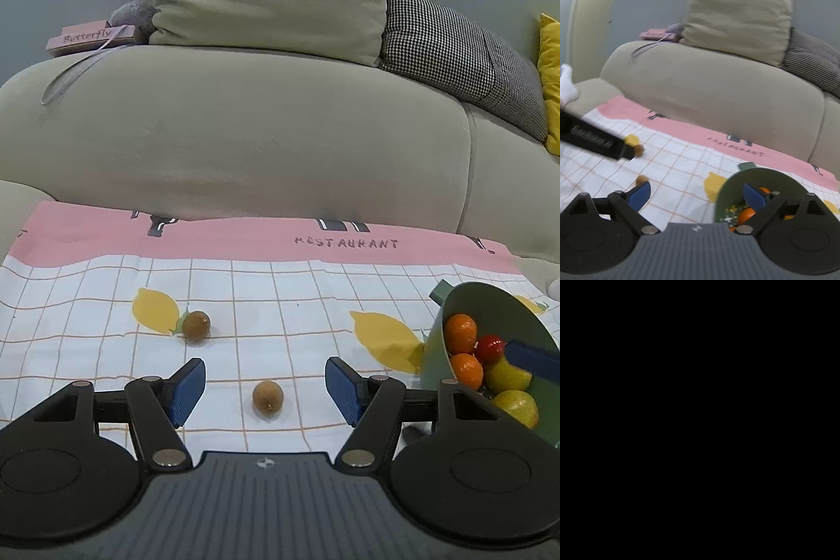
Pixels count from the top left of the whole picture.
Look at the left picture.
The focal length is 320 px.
The Euclidean distance from the checked cloth at pixel (x=262, y=301) to the beige sofa seat at pixel (x=220, y=142) measures 10.3 inches.
The camera sees the red fruit at pixel (x=489, y=348) at a depth of 10.9 inches.
The checked cushion at pixel (x=456, y=56) appears at a camera distance of 17.5 inches.
The real-world distance between the checked cushion at pixel (x=456, y=56) and the red fruit at pixel (x=489, y=348) is approximately 21.6 inches.
The point at (x=498, y=318) appears at a camera distance of 12.3 inches.
Of the two, the green bowl at pixel (x=522, y=318) and the beige sofa seat at pixel (x=220, y=142), the farther is the beige sofa seat.
The green bowl at pixel (x=522, y=318) and the point at (x=310, y=246) are 11.6 inches apart.
A straight line from the point at (x=498, y=318) to the point at (x=393, y=396) would be 12.5 inches long.
